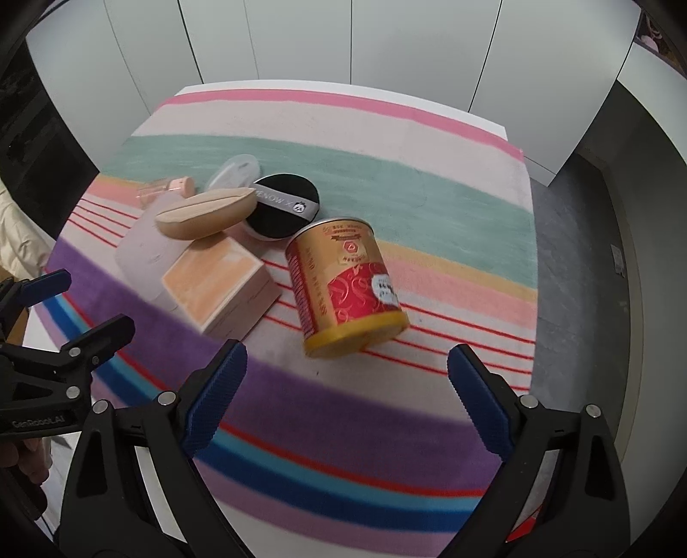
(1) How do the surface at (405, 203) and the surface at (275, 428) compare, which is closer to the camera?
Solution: The surface at (275, 428).
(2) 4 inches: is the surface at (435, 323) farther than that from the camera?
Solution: Yes.
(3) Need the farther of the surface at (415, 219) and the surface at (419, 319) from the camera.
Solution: The surface at (415, 219).
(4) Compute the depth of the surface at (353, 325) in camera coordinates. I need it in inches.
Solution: 4.8 inches.
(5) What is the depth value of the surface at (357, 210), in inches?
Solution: 8.4 inches.
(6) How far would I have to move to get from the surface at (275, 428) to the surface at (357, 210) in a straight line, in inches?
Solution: 6.9 inches.
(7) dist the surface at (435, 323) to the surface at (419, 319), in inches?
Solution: 0.5 inches.
